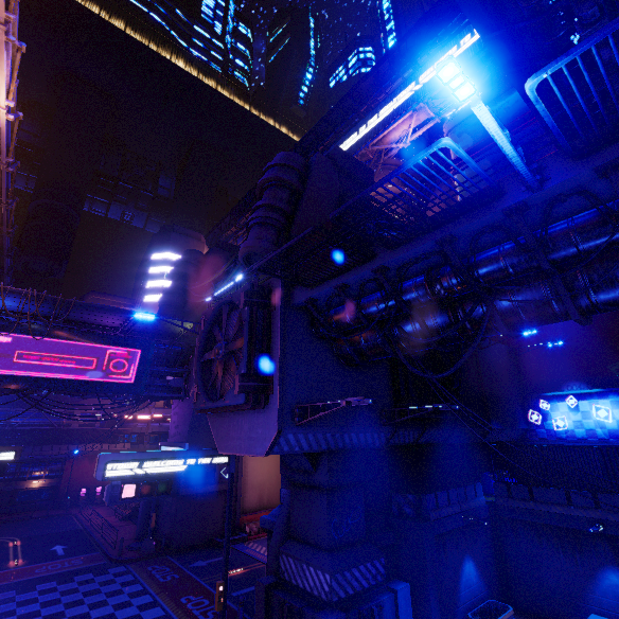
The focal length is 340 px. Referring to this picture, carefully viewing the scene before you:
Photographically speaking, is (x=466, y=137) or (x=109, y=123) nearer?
(x=466, y=137)

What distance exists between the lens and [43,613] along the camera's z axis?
54.5 feet

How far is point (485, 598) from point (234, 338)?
16102 millimetres

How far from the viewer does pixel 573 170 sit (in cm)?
603

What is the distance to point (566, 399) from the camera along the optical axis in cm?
2132

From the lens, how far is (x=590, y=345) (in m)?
21.5

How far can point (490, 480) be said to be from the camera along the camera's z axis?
781 inches

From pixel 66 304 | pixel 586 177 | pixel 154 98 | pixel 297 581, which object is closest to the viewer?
pixel 586 177

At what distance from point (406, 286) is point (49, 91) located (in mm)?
88730

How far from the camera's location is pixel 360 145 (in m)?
40.5

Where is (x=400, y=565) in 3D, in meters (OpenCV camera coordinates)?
(3.75, 10.59, 14.29)

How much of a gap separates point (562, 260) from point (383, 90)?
39.1 metres

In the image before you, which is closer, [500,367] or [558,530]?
[558,530]

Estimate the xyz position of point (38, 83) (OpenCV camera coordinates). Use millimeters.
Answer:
(-52125, -43589, 64051)

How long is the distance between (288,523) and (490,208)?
47.2ft

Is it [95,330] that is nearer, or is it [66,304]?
[66,304]

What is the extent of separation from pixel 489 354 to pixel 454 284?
15.6m

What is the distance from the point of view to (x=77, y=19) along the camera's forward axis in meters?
60.5

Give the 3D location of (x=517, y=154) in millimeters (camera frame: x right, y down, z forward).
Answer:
(3591, -2685, 5824)

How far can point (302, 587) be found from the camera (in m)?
11.9

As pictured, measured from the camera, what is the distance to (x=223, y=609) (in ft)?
43.2

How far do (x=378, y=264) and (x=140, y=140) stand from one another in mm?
88020

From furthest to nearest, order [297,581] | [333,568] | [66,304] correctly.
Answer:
[66,304] > [297,581] > [333,568]
